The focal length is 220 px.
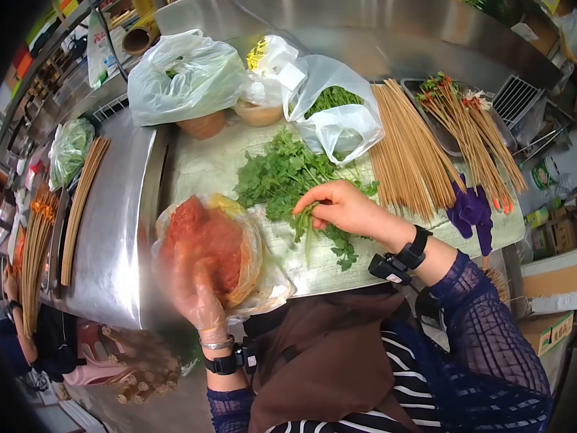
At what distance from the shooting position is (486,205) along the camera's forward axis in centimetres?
36.3

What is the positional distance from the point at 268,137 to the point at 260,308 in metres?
0.378

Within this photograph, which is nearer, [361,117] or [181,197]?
[361,117]

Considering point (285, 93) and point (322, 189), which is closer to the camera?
point (322, 189)

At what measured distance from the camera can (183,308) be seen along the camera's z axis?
0.884ft

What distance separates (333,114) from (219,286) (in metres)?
0.380

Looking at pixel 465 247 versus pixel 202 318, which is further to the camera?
pixel 465 247

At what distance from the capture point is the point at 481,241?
361mm

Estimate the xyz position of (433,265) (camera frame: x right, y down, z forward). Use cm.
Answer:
(19.8, 6.7, 25.0)

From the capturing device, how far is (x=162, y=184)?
499 millimetres

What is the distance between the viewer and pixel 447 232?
0.393 meters

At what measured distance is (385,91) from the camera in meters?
0.514

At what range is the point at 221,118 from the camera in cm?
50.0

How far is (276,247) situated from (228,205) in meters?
0.117

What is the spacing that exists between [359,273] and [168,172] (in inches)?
20.15

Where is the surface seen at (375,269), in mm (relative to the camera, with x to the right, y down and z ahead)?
(128, 79, 304)

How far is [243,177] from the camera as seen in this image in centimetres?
43.2

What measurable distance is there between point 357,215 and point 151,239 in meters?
0.375

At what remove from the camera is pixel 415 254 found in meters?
0.259

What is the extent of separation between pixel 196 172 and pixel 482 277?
0.610 metres

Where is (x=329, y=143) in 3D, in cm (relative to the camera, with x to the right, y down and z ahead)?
(8.1, -14.8, 42.5)
